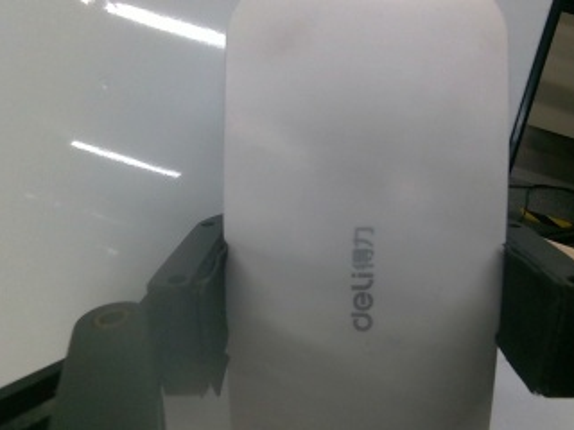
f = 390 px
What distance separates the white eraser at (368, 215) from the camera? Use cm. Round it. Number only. 8
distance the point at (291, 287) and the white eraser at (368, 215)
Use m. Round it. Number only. 0.02
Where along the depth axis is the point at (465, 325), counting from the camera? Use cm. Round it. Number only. 8
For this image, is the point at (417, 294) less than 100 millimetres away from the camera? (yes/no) yes
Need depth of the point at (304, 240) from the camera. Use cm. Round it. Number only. 8
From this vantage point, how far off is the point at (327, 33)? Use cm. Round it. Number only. 8
